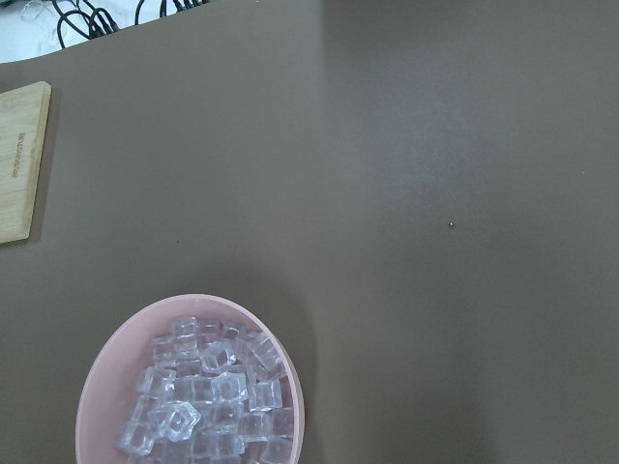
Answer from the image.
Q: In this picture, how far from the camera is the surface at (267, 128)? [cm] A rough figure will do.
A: 53 centimetres from the camera.
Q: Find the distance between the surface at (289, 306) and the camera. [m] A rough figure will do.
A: About 0.46 metres from the camera.
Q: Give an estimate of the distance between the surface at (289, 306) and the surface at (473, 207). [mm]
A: They're about 205 millimetres apart.
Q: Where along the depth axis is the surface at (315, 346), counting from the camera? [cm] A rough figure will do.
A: That's 44 centimetres.
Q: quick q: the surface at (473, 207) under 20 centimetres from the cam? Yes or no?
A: No
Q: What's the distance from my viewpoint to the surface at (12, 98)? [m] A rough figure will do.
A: 0.67 metres or so.
